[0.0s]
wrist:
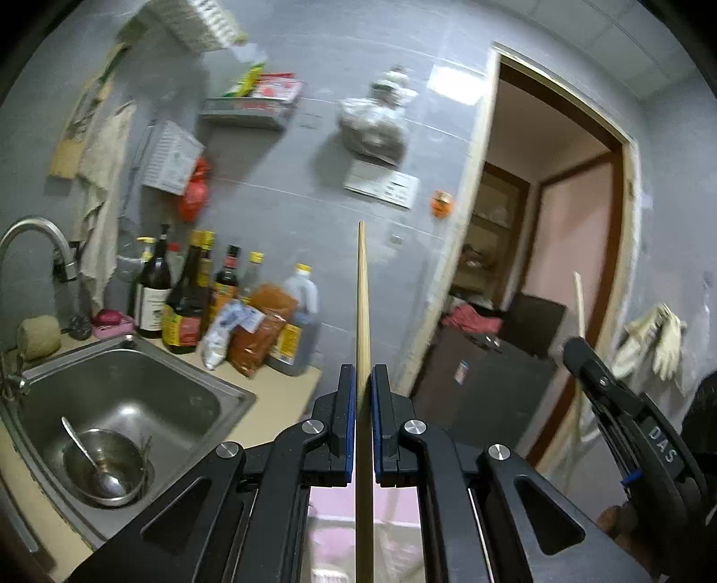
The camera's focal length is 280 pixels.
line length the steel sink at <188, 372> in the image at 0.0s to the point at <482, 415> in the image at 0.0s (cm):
117.6
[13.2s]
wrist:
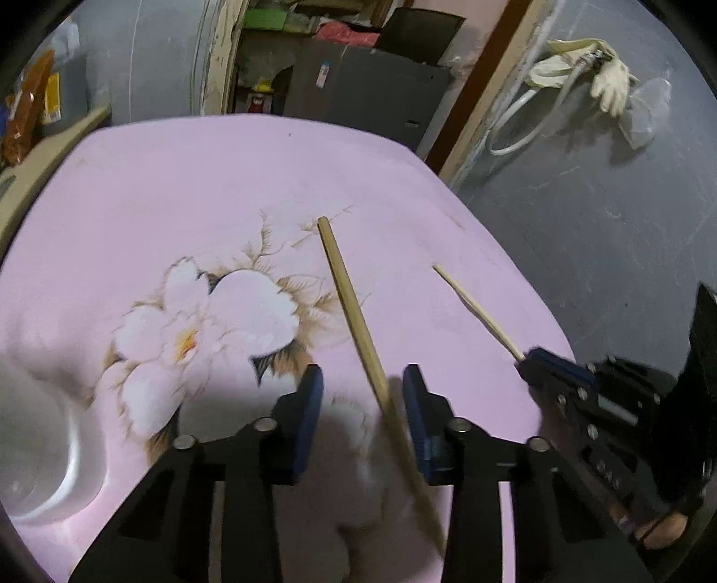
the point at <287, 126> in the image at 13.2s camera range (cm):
26.6
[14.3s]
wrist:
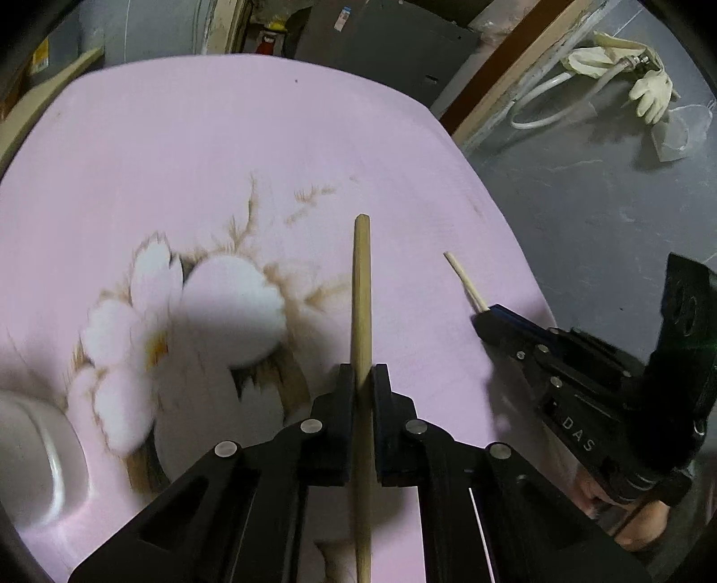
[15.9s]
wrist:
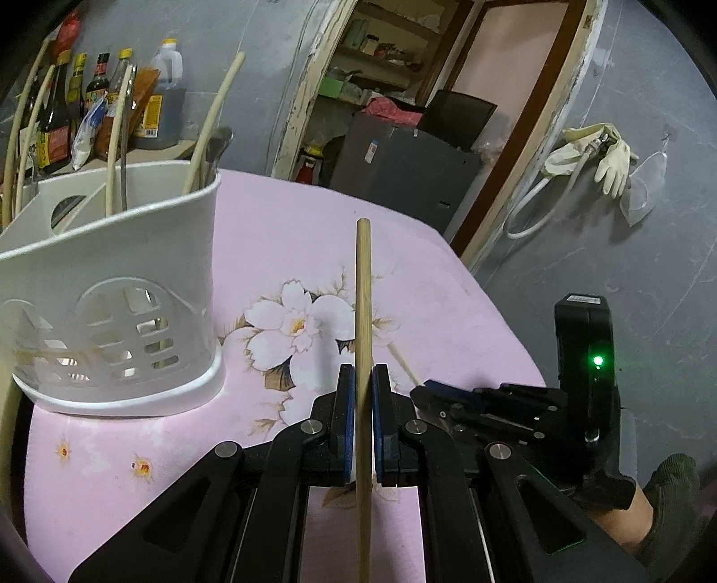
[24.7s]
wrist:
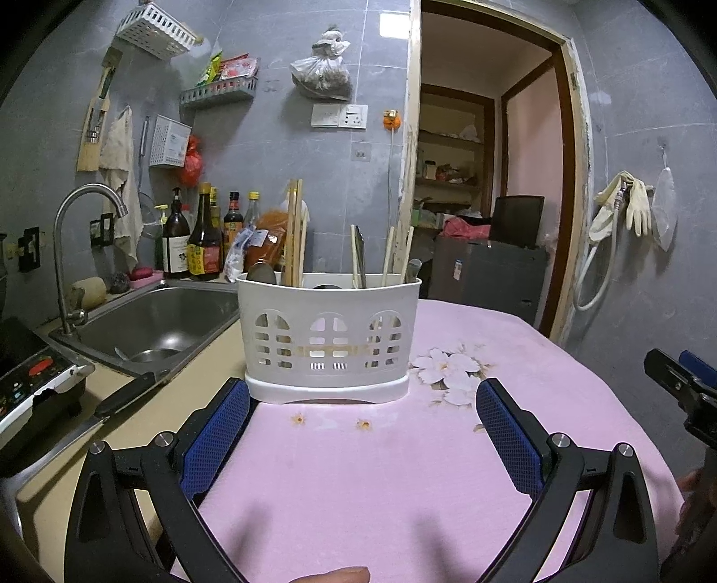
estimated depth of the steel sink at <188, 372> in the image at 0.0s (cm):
46.3
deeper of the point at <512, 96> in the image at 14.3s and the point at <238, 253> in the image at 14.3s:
point at <512, 96> in the image at 14.3s
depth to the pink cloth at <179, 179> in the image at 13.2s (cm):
16.9
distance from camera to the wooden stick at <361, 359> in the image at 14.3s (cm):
13.6
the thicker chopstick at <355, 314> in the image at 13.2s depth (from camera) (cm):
15.1
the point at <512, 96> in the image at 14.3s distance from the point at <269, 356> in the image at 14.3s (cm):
84.0
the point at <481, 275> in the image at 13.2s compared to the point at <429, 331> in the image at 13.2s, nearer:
point at <429, 331> in the image at 13.2s
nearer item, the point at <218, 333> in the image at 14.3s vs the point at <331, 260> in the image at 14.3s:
point at <218, 333> in the image at 14.3s
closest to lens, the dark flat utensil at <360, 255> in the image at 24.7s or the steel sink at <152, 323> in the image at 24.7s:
dark flat utensil
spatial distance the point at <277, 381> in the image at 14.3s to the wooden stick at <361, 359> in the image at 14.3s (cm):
4.3
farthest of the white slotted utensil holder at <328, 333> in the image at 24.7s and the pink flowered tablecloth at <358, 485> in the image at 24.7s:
white slotted utensil holder
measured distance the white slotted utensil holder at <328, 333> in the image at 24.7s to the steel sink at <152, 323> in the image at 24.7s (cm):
59.3
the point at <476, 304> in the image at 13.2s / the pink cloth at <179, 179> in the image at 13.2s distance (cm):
24.9
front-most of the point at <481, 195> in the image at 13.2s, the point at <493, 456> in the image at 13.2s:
point at <493, 456> in the image at 13.2s
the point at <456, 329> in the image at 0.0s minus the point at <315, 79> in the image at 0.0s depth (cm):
79.8
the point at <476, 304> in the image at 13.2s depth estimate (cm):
18.5
